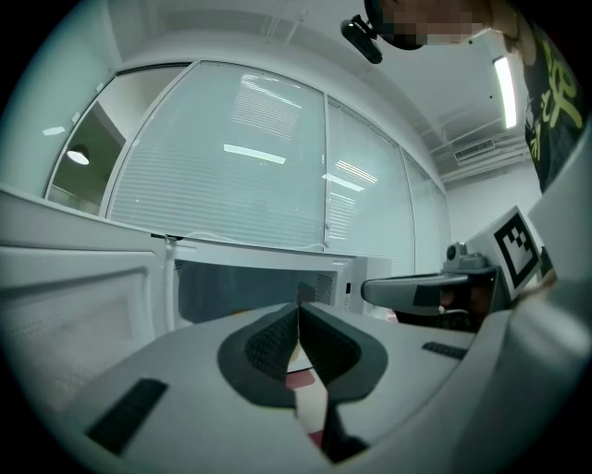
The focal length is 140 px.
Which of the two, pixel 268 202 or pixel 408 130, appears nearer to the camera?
pixel 268 202

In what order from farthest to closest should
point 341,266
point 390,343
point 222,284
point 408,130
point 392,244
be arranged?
point 408,130 > point 392,244 > point 222,284 > point 341,266 > point 390,343

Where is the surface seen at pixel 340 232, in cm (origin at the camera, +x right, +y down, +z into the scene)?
(23.8, -2.2, 75.9)

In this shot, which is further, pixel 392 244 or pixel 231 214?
pixel 392 244

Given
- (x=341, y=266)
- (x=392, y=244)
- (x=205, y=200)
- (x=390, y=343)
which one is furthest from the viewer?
(x=392, y=244)

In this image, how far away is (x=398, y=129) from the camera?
144.3cm

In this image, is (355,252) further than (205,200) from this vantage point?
Yes

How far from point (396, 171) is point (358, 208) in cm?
83.7

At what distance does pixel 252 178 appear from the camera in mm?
590

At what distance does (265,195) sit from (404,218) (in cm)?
124.0

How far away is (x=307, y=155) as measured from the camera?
2.383ft

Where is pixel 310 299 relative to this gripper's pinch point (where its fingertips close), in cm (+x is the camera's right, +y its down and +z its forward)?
(2.3, 10.9, 23.1)

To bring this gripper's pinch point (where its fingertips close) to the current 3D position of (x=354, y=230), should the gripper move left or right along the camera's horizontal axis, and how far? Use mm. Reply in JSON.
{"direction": "right", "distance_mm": 334}

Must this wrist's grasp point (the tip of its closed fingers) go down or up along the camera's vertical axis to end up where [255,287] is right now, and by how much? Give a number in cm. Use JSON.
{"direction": "down", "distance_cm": 12.0}

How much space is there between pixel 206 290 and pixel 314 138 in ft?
3.15

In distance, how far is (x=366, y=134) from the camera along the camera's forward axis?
104.7 centimetres

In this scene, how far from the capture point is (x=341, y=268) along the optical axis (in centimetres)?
26.5

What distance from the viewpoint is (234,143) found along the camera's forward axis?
0.57m

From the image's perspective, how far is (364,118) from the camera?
1.08 metres

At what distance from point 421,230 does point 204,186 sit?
6.311 feet

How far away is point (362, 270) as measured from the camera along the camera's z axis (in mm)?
257

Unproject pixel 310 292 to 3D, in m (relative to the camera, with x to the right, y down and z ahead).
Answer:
(0.032, 0.145, 0.349)

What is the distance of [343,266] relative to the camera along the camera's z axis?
267mm

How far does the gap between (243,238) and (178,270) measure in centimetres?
38.7

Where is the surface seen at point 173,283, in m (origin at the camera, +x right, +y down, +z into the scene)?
(-0.181, 0.068, 0.156)

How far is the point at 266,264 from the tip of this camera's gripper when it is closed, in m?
0.12

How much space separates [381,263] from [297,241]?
16.65 inches
